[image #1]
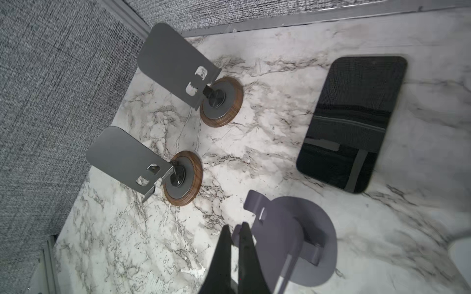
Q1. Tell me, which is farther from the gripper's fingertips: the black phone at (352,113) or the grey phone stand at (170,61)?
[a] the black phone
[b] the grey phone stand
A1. b

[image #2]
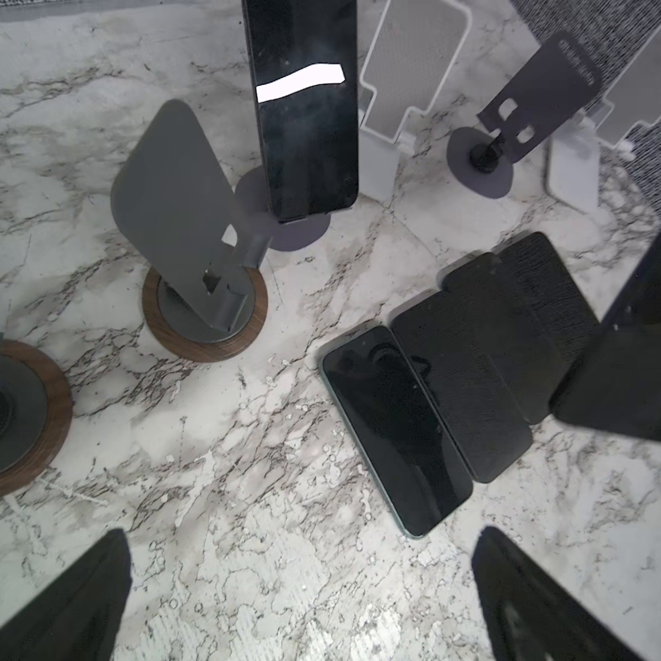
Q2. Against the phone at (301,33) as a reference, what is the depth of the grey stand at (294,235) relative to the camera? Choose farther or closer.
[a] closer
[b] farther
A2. b

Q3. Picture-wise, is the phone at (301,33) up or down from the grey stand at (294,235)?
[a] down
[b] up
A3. b

